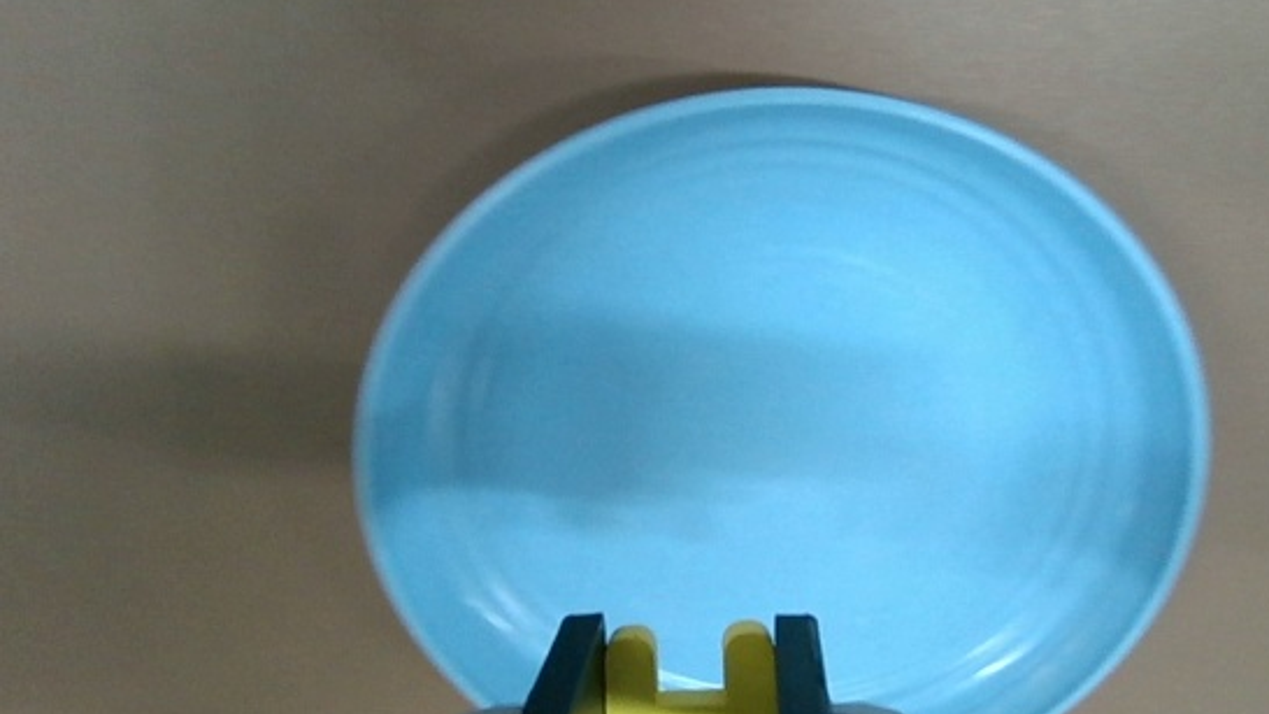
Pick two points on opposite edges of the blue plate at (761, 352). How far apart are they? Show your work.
True size ≈ 18.7 cm
Edges: (371, 362), (1204, 463)
Size in the image = sqrt((1204 - 371)^2 + (463 - 362)^2) = 839 px
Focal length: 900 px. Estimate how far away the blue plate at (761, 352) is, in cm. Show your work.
Depth = focal length * true size / size in the image = 900 * 18.7 / 839 = 20.1 cm
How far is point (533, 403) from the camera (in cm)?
21.9
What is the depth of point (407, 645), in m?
0.255
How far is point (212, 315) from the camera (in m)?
0.214
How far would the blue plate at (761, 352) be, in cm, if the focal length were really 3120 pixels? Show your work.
Depth = focal length * true size / size in the image = 3120 * 18.7 / 839 = 69.5 cm
